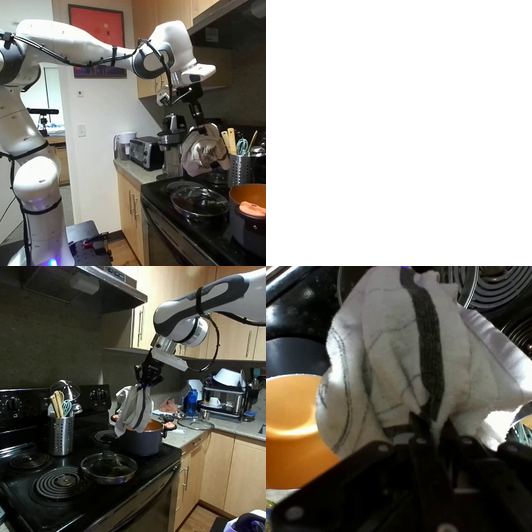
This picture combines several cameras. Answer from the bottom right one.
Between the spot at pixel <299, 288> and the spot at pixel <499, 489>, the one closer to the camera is the spot at pixel <499, 489>.
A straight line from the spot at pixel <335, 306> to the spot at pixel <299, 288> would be 61 millimeters long.
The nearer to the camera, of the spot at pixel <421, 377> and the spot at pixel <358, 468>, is the spot at pixel <358, 468>.
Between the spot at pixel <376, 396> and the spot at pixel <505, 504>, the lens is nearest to the spot at pixel <505, 504>.
